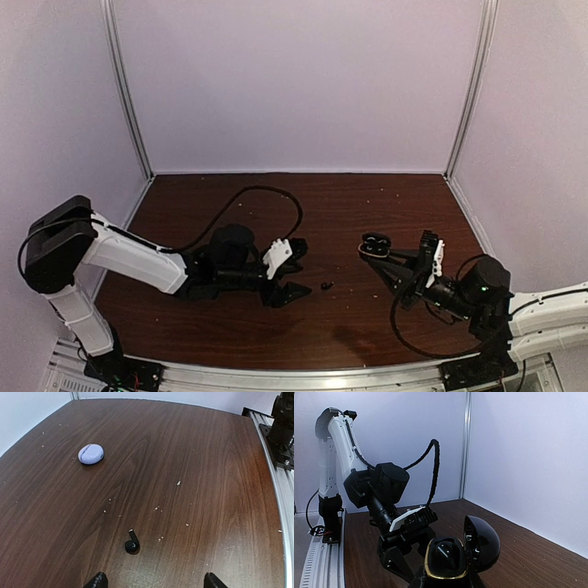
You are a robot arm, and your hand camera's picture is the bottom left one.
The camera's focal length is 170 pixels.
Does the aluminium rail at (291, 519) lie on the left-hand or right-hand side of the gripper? Right, I think.
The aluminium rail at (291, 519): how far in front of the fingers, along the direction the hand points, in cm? 12.3 centimeters in the pointing direction.
